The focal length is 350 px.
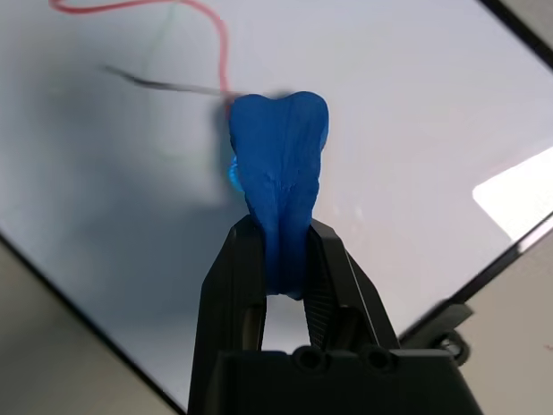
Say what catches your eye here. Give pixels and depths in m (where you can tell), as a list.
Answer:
- eraser (279, 160): 0.117 m
- red squiggle (224, 48)

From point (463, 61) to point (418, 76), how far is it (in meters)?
0.021

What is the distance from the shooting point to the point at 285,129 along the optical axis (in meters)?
0.123

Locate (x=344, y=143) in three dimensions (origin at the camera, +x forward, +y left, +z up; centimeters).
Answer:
(15.9, -3.1, 2.9)

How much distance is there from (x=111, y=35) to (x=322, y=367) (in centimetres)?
16.1

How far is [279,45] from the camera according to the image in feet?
0.501

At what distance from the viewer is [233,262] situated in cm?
9.5

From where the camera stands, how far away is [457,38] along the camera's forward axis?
0.500 feet

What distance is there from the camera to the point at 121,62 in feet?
0.509

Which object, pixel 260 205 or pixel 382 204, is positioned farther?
pixel 382 204

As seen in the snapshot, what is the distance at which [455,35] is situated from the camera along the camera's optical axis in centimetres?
15.2

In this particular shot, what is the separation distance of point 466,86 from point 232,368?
15.5 centimetres

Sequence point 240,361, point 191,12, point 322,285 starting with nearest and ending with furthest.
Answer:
point 240,361 < point 322,285 < point 191,12

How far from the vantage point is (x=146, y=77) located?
0.511ft

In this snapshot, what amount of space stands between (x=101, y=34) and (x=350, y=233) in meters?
0.144

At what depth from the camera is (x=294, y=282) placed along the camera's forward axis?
0.370 ft

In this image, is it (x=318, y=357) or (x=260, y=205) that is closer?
(x=318, y=357)

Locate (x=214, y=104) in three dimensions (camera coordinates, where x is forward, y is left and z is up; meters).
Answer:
(0.157, 0.028, 0.046)
